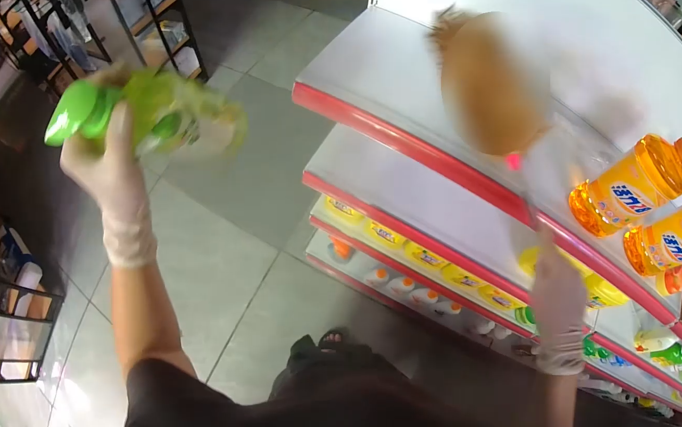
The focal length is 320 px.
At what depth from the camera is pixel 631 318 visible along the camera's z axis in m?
0.62

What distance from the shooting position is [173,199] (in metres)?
1.42

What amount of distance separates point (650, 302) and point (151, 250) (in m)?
0.79

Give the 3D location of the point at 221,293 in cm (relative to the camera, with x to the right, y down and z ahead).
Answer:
(-51.5, 34.1, 128.0)

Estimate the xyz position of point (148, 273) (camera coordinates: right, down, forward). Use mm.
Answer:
(-191, 57, 272)

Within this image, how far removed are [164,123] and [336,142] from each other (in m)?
0.57

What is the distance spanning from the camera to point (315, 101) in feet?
1.51

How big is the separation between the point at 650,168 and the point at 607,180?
7.8 centimetres

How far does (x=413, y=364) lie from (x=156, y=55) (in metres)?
1.94

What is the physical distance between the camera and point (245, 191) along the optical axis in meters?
1.48

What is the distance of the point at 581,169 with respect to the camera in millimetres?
437

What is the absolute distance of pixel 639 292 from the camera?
0.38 metres

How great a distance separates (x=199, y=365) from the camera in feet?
3.85

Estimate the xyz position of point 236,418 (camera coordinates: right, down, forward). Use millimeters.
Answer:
(-89, 170, 217)

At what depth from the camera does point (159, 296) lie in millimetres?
296

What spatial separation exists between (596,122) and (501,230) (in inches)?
12.75

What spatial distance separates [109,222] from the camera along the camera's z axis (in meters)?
0.23

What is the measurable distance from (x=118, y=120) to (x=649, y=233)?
678 mm
